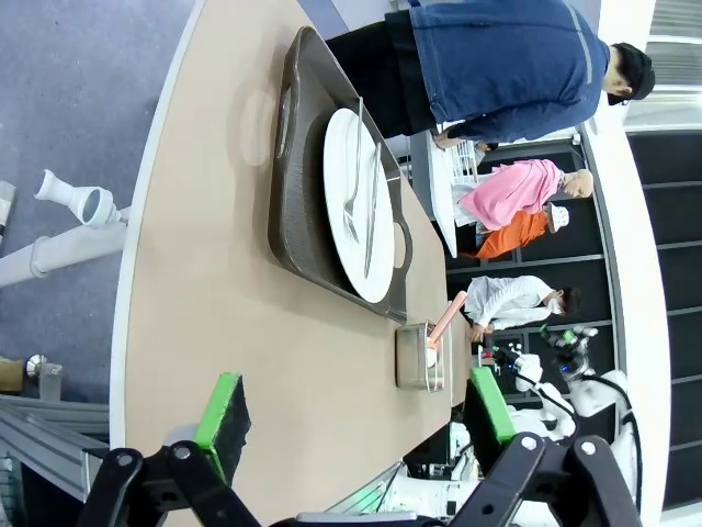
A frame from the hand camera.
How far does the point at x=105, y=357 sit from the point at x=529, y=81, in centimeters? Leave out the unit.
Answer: 144.9
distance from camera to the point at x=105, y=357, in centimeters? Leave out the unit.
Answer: 100.7
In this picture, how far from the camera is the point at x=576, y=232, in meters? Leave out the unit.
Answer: 3.865
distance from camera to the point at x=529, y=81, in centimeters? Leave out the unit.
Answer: 94.7
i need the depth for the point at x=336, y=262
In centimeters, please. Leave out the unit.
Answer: 45.4
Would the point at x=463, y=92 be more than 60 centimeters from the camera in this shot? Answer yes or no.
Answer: Yes.
